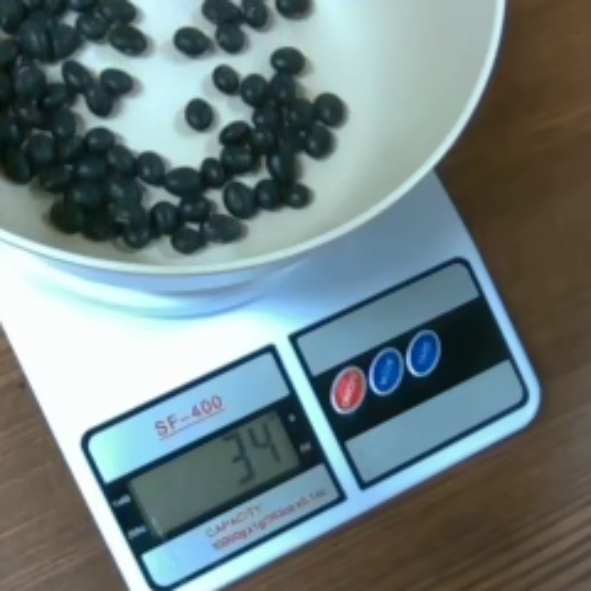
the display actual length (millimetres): 51
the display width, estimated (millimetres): 20
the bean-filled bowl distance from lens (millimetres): 246
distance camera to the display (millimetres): 254
